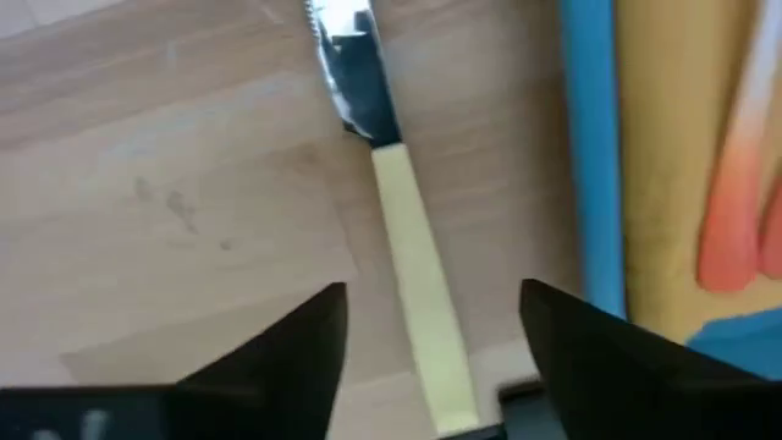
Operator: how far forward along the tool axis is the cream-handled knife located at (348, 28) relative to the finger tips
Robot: 2.1 centimeters
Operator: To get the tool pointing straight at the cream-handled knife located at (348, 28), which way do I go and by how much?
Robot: left: 2.2 centimeters / up: 6.9 centimeters
